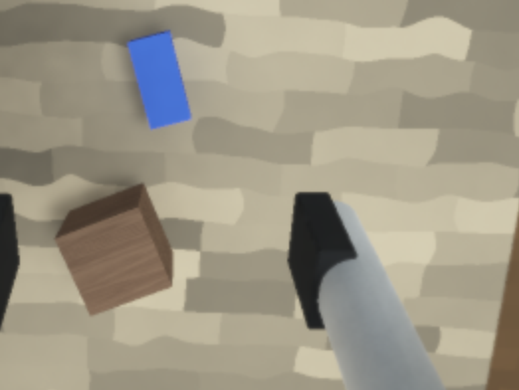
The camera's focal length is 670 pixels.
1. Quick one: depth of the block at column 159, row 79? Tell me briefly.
Looks like 0.356 m.
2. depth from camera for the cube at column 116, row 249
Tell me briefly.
Roughly 0.356 m from the viewpoint.
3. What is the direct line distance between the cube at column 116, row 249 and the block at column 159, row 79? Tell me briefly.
Roughly 0.095 m in a straight line.
